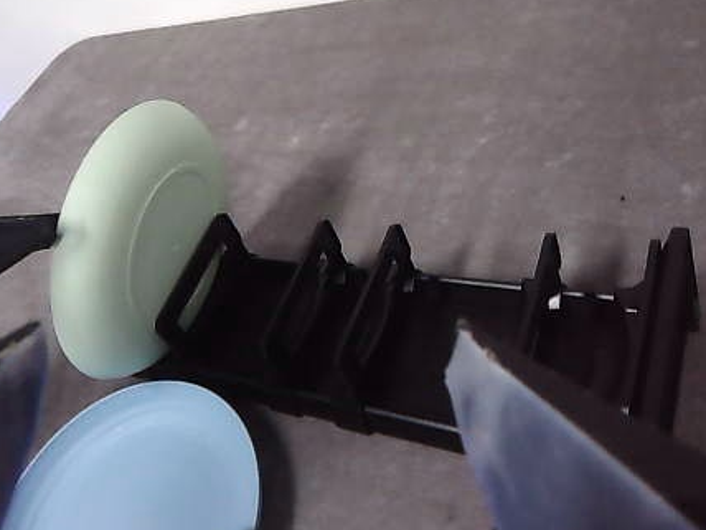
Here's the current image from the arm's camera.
Horizontal and vertical move so the jaws point at the blue plate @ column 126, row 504? Roughly is fine. Say it as you would aloud.
eight centimetres to the left, then thirty centimetres down
remaining fingertip advance to the blue plate? Roughly is fine. Say it as you would aloud.
twenty-eight centimetres
